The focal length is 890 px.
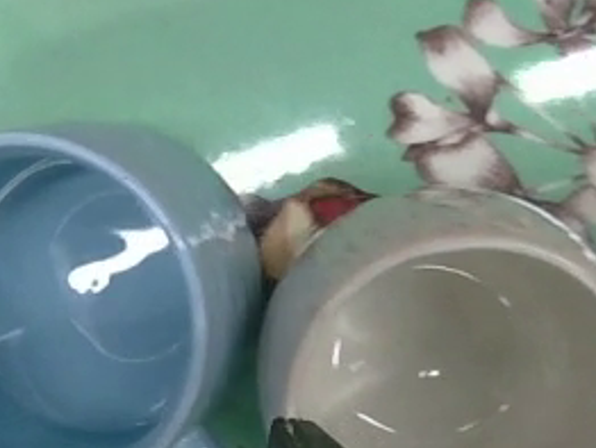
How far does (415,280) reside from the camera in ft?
0.905

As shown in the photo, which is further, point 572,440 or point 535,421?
point 535,421

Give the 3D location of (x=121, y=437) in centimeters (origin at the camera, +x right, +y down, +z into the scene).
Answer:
(-5.4, 6.6, 26.7)

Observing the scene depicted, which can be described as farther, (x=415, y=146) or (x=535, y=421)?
(x=415, y=146)

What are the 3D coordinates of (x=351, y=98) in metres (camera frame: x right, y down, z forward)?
(0.015, -0.037, 0.282)

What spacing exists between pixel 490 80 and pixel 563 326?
0.276ft

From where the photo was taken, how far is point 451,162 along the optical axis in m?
0.281

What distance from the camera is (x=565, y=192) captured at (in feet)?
0.920

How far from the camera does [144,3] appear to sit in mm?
283

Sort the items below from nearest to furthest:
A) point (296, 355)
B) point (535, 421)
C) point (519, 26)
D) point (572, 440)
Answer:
point (296, 355) < point (572, 440) < point (535, 421) < point (519, 26)

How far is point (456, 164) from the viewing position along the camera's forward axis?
11.07 inches

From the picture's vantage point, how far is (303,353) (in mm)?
198

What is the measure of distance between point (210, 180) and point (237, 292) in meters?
0.047

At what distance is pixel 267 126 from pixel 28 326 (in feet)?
0.329

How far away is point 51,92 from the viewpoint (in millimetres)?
285

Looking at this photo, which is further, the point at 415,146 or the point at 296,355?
the point at 415,146

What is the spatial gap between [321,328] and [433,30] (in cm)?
11.9

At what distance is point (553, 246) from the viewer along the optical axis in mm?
198

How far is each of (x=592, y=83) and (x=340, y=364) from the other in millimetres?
110

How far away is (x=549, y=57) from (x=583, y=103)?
0.017m

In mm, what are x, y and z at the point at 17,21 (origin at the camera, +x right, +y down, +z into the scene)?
(-90, -65, 284)

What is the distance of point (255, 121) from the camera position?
0.928ft

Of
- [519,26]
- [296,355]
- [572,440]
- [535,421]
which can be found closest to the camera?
[296,355]
